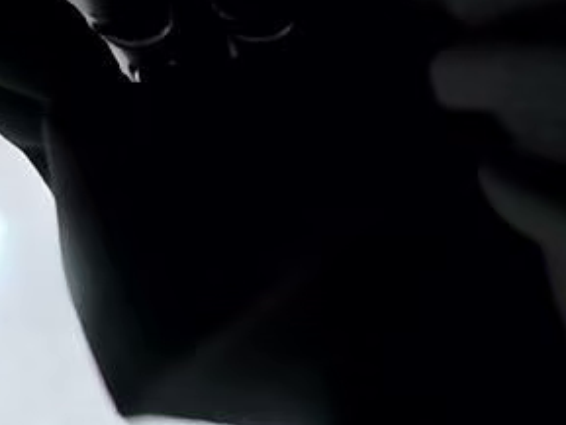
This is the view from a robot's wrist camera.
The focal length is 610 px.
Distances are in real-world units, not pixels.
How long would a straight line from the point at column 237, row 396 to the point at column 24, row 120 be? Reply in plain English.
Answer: A string stretched from the point at column 237, row 396 to the point at column 24, row 120 would measure 2.7 in.
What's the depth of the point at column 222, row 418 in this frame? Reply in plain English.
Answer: The point at column 222, row 418 lies at roughly 4.9 in from the camera.
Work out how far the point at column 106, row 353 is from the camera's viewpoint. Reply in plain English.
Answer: From the viewpoint of this photo, the point at column 106, row 353 is 4.4 in away.
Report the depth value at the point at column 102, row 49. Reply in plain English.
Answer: The camera is separated from the point at column 102, row 49 by 4.7 in.
